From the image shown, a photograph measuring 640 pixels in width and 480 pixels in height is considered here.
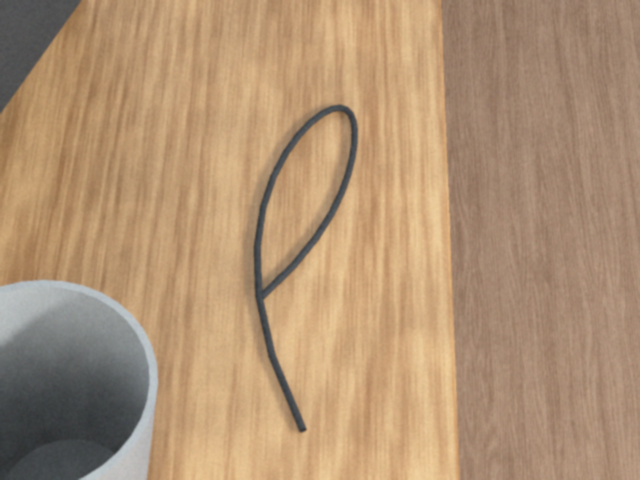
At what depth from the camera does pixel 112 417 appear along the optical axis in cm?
57.0

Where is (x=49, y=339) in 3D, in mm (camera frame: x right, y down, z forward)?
(-107, 39, 542)

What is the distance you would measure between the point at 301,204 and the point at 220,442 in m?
0.14

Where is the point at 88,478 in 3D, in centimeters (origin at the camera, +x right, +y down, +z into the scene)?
(-8.0, 8.3, 47.4)

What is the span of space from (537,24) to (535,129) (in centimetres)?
17.8

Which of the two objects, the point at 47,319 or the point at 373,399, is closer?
the point at 47,319

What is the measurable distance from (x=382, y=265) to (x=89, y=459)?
0.546ft

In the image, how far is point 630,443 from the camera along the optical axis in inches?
56.16

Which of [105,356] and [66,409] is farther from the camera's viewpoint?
[66,409]

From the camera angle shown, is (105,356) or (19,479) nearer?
(105,356)

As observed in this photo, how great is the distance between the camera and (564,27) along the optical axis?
5.810 feet

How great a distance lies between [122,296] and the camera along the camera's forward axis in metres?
0.64

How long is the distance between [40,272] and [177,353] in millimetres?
80

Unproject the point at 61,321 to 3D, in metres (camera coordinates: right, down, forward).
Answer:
(-0.101, 0.032, 0.534)

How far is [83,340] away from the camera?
1.771 feet

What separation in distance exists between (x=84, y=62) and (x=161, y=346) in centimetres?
18.2

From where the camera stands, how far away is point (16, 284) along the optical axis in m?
0.52

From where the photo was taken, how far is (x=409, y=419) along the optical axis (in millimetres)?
606

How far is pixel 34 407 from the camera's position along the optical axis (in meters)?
0.57

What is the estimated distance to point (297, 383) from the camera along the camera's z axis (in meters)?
0.61

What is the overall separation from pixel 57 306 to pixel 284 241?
159 millimetres
